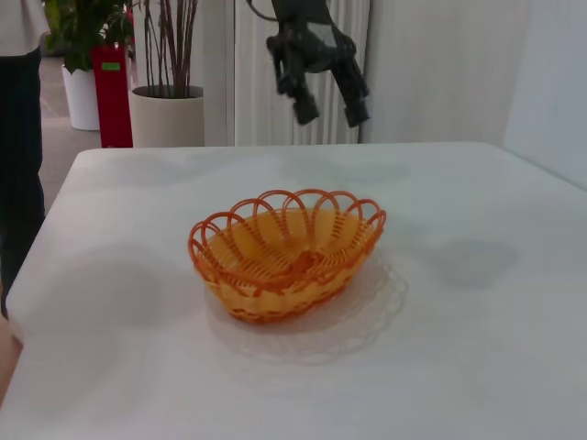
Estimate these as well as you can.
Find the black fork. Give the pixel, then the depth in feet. Can't see any black fork
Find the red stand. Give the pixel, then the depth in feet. (112, 91), 11.2 feet
